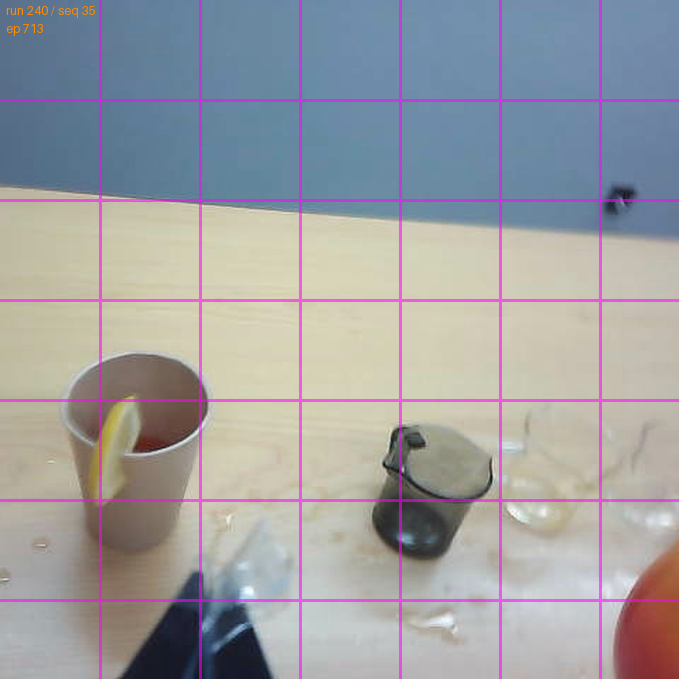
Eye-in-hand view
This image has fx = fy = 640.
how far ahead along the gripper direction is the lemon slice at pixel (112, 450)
0.155 m
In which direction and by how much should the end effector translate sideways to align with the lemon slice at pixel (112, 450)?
Left: 0.061 m
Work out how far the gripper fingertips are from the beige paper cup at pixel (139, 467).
0.219 m
